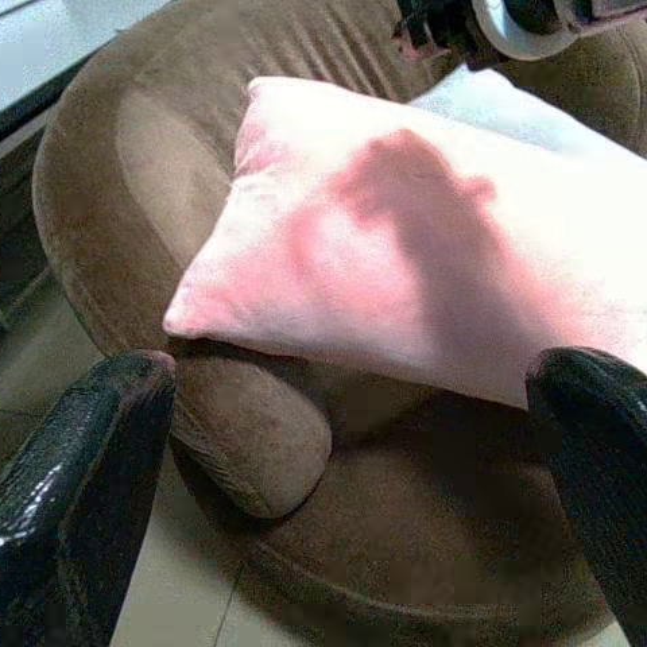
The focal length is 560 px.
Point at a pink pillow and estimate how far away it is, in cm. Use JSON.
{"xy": [410, 256], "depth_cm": 42.8}
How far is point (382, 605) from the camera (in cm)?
51.4
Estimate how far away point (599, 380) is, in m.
0.080
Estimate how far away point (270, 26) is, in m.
0.706
